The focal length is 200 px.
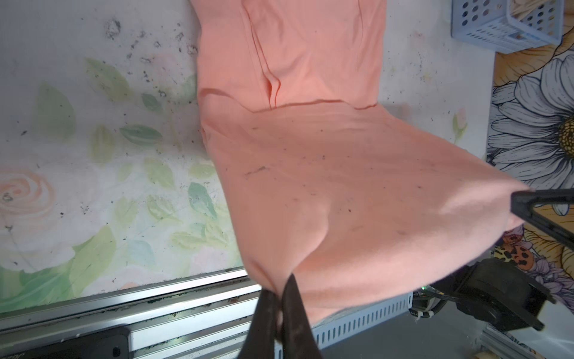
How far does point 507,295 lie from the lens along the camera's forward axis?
0.296 meters

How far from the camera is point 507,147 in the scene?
543 mm

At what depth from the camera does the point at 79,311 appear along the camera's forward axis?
0.675 ft

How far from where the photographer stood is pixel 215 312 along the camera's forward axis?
0.829 feet

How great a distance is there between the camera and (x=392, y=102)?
0.353 m

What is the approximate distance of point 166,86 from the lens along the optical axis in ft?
0.701

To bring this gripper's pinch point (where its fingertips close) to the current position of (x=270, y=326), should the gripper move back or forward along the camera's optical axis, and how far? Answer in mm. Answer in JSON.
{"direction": "back", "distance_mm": 29}

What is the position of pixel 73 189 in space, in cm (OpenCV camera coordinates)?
(-19.4, 1.4, 18.9)

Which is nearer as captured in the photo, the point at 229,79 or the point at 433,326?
the point at 229,79

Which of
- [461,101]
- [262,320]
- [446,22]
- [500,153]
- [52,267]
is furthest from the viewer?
[500,153]

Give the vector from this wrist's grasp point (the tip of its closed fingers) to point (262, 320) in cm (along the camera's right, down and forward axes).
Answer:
(-0.5, -0.5, -2.7)

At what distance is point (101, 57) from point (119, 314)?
0.832 ft

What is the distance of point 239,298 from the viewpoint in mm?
267

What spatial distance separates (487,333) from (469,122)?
56.0cm

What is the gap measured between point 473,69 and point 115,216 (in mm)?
704

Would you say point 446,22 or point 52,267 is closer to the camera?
point 52,267

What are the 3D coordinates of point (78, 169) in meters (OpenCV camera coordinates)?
(-0.190, -0.003, 0.189)

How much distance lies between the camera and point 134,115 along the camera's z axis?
204mm

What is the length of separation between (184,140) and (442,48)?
50.8cm

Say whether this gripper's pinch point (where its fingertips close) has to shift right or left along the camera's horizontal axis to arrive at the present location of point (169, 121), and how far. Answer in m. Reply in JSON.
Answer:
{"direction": "left", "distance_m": 0.119}

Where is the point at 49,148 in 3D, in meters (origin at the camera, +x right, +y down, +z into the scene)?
(-0.207, -0.021, 0.180)

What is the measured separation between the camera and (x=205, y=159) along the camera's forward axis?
0.234 meters

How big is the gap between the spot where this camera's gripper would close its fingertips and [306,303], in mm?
20

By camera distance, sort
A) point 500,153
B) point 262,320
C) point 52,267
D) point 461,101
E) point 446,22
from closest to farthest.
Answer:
point 262,320 → point 52,267 → point 446,22 → point 461,101 → point 500,153

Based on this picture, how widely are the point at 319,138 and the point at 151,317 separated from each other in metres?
0.283

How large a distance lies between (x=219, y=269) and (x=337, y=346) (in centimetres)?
25.0
